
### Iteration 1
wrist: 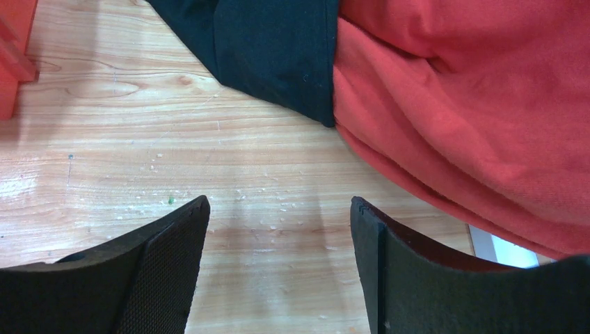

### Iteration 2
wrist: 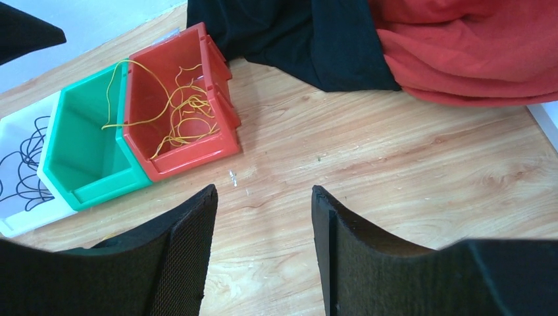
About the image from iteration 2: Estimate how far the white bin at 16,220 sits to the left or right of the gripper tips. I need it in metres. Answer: left: 0.350
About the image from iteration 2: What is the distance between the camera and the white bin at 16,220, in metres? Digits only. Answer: 0.384
